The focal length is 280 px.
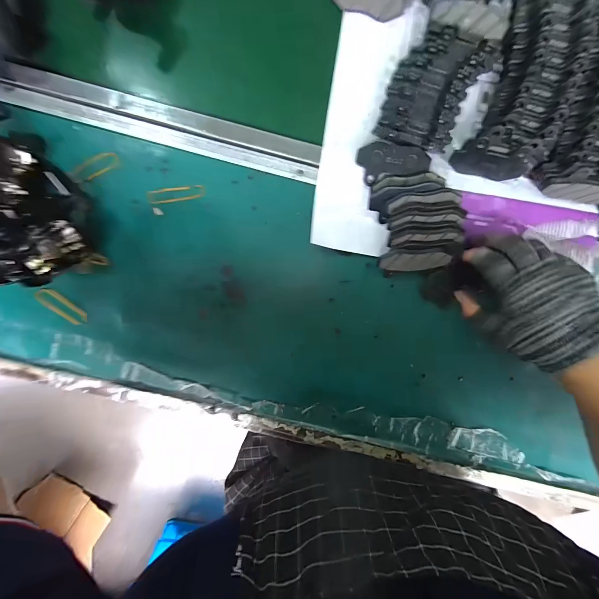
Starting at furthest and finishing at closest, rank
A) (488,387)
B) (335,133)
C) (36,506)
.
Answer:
(36,506) → (488,387) → (335,133)

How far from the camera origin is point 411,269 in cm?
29.4

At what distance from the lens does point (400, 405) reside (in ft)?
1.071

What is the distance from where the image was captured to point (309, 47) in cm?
29.8

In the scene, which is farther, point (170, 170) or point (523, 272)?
point (170, 170)

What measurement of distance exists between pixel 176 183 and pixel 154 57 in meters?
0.133

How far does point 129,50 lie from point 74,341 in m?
0.314

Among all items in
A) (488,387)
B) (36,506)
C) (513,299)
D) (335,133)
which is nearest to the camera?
(513,299)

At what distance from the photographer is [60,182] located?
270mm

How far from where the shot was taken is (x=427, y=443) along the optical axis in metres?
0.328

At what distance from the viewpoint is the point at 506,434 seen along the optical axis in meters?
0.330

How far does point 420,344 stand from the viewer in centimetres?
32.3

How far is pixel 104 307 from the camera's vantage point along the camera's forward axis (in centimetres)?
30.9

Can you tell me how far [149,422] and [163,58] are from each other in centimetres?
141.8

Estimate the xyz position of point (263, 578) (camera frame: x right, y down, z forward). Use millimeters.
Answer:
(-21, 161, 164)

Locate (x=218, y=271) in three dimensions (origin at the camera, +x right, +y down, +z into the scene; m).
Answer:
(-0.088, -0.030, 0.308)

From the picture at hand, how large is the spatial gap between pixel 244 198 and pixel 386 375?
9.94 inches

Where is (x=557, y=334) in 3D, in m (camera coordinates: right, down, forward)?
(0.213, 0.029, 0.235)

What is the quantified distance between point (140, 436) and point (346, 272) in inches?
54.44

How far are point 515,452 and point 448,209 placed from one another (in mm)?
292

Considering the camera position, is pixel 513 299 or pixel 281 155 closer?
pixel 513 299

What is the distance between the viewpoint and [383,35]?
296mm
